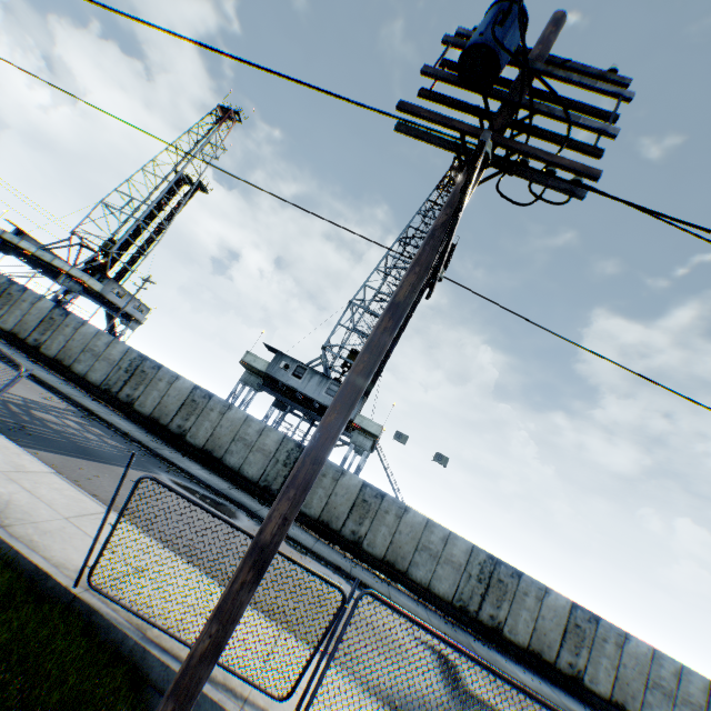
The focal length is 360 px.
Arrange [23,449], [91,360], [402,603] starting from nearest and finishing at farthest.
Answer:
[23,449] < [402,603] < [91,360]

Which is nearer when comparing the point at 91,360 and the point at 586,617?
the point at 586,617

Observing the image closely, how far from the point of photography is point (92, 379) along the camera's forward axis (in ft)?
68.1

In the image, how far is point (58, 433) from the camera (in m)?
12.1

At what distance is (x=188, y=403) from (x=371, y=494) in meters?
11.4

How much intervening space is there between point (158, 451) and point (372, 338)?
16742 mm

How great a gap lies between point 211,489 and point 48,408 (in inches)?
285

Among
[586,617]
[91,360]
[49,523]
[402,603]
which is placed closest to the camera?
[49,523]

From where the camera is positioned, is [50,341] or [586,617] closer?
[586,617]

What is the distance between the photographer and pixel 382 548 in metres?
17.5

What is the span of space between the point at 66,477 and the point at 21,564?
14.9 feet

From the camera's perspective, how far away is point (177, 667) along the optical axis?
5.08 metres

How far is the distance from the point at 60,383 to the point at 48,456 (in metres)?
11.4

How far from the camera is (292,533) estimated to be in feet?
51.0

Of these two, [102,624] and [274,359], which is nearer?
[102,624]

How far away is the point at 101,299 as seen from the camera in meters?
37.1

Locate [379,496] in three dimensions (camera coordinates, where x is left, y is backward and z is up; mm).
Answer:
(-1229, -18297, -7233)

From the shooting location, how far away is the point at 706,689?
1541 cm

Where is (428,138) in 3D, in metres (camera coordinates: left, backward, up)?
(-0.88, -4.29, 2.62)

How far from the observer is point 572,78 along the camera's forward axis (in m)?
4.19

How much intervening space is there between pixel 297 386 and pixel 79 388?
40.9 feet

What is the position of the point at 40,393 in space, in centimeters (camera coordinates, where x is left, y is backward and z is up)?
(1391, -1570, -169)

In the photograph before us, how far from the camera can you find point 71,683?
13.3 ft
